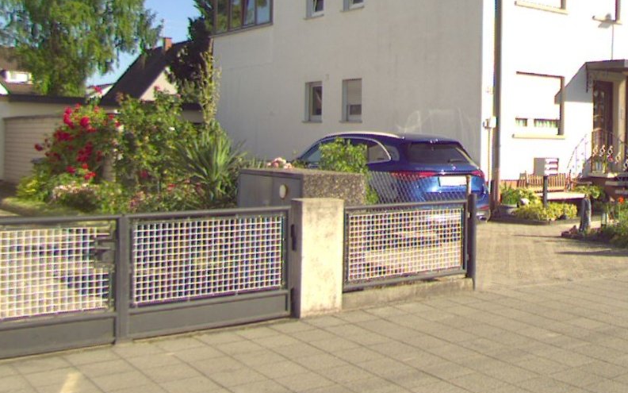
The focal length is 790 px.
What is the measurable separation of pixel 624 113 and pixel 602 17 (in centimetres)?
231

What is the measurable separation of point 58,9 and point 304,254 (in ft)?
122

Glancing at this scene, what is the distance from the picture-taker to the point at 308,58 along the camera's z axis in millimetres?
21164

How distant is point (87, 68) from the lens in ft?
136

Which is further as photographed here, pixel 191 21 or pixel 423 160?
pixel 191 21

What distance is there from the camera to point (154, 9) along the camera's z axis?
44759mm

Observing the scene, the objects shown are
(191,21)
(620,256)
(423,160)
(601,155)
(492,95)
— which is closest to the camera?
(620,256)

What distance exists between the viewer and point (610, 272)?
8.58m

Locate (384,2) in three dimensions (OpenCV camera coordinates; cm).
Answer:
(168, -435, 1821)

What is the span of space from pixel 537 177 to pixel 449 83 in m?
2.68

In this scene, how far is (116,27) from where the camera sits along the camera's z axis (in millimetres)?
41644

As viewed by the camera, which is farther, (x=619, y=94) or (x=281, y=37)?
(x=281, y=37)

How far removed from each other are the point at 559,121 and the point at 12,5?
37640mm

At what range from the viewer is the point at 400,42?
58.4 ft

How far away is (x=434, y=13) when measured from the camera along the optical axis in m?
16.7

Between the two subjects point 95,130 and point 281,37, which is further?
point 281,37

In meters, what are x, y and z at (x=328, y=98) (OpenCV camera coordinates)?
(0.42, -2.43, 20.37)

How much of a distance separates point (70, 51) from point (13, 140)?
693 inches

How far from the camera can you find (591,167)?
17.3 metres

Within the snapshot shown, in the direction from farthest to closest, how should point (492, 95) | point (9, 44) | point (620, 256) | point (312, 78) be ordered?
point (9, 44), point (312, 78), point (492, 95), point (620, 256)

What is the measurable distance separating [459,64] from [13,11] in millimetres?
36252

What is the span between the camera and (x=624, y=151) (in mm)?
17976

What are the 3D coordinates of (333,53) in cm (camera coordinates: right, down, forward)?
(55, -350, 2008)
